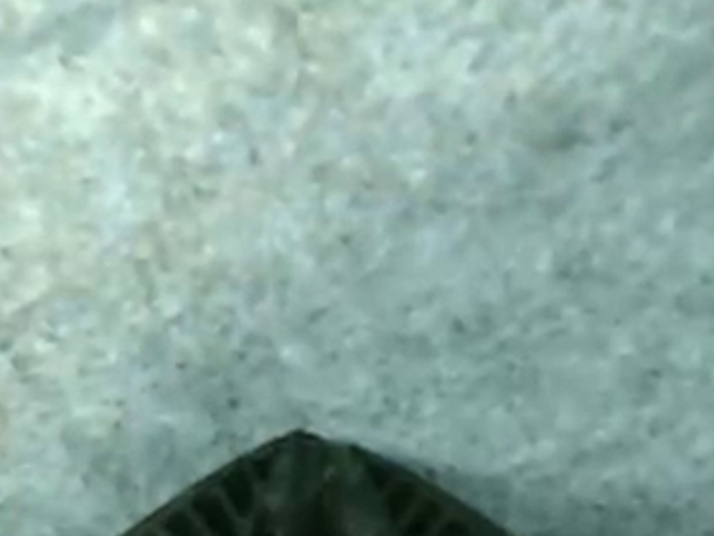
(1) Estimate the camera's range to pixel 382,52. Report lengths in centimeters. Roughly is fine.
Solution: 13
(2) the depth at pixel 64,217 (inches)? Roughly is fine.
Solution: 5
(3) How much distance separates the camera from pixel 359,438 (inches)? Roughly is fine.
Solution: 6
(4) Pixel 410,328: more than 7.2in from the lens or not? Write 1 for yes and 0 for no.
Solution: 0
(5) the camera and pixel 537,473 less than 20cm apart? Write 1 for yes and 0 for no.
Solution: 1
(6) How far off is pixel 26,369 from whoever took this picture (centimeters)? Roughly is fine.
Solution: 15
